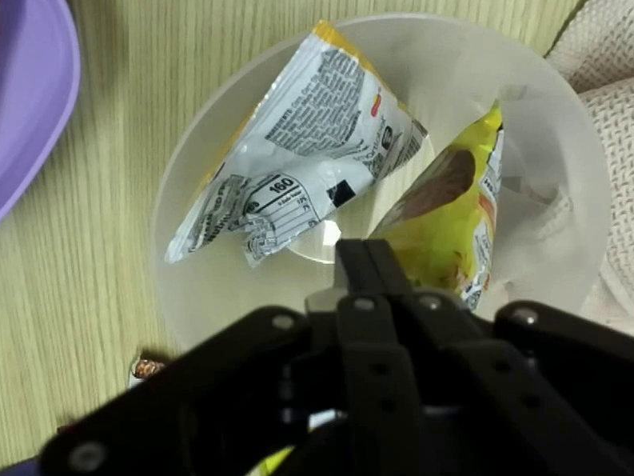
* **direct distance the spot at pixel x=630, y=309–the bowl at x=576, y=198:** 99 mm.
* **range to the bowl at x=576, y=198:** 284 mm.
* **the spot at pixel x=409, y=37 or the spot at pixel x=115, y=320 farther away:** The spot at pixel x=115, y=320.
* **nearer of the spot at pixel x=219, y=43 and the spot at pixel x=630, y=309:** The spot at pixel x=219, y=43.
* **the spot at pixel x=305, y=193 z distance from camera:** 271 mm.
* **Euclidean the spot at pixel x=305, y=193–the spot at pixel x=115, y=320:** 164 mm.
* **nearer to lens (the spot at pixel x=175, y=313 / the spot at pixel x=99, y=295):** The spot at pixel x=175, y=313.
